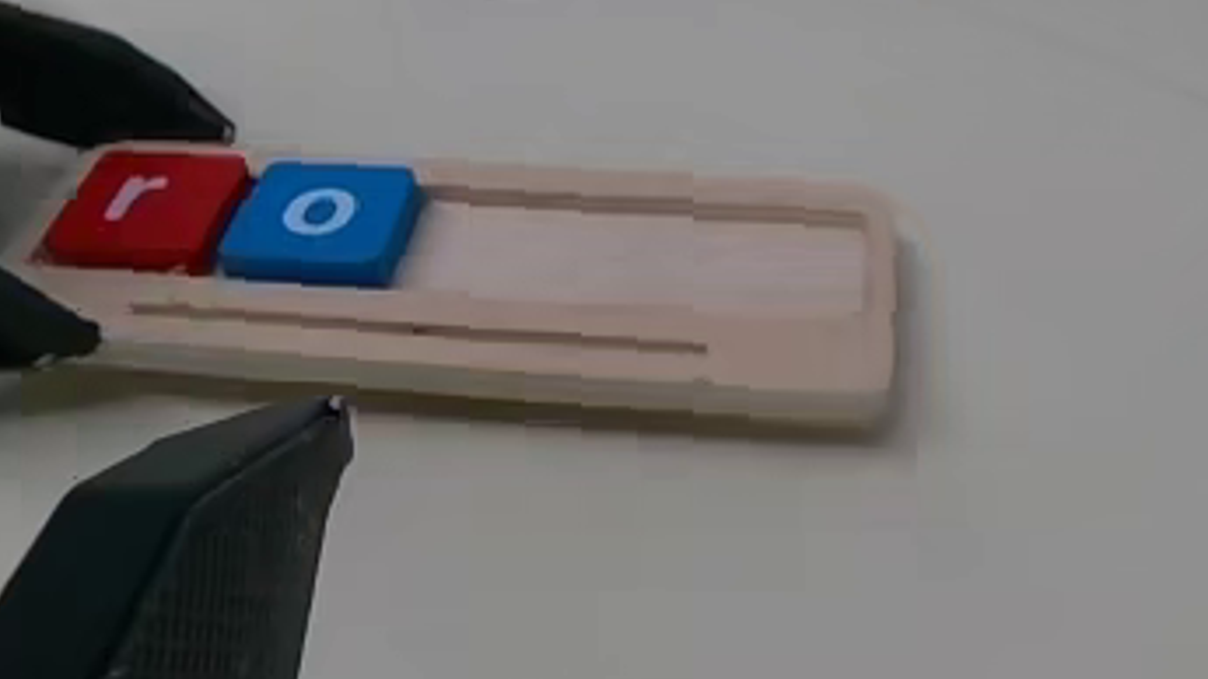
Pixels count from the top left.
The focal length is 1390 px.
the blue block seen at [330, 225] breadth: 0.034 m
